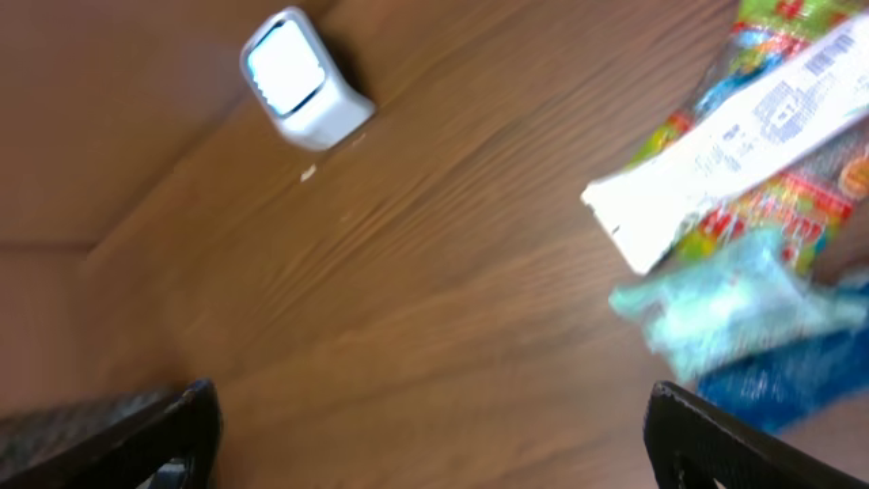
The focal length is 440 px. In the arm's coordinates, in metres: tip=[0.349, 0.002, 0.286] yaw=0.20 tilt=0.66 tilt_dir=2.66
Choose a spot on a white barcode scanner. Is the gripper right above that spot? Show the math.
White barcode scanner: at (318, 109)
Where the gripper would land: (626, 276)
Gap right in the picture ≈ -0.297 m
Gap up in the picture ≈ 0.164 m
Picture right, in the arm's axes = (cos(yaw), sin(yaw)) = (cos(0.20), sin(0.20)) = (0.980, 0.199)
Picture up, in the arm's axes = (-sin(yaw), cos(yaw)) = (-0.199, 0.980)
Move = gap right · picture right + gap up · picture up = -0.297 · (0.980, 0.199) + 0.164 · (-0.199, 0.980) = (-0.324, 0.102) m
New position = tip + move = (0.349, 0.002) + (-0.324, 0.102) = (0.025, 0.104) m
Length of the move = √((-0.324)² + 0.102²) = 0.340 m
Lined up (within 0.02 m)? 0.340 ≥ 0.02, so no
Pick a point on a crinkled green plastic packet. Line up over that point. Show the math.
Crinkled green plastic packet: at (728, 307)
Where the gripper would land: (626, 276)
Gap right in the picture ≈ 0.068 m
Gap up in the picture ≈ -0.014 m
Picture right, in the arm's axes = (cos(yaw), sin(yaw)) = (cos(0.20), sin(0.20)) = (0.980, 0.199)
Picture up, in the arm's axes = (-sin(yaw), cos(yaw)) = (-0.199, 0.980)
Move = gap right · picture right + gap up · picture up = 0.068 · (0.980, 0.199) + (-0.014) · (-0.199, 0.980) = (0.069, 0.000) m
New position = tip + move = (0.349, 0.002) + (0.069, 0.000) = (0.418, 0.002) m
Length of the move = √(0.069² + 0.000²) = 0.069 m
Lined up already (within 0.02 m)? 0.069 ≥ 0.02, so no
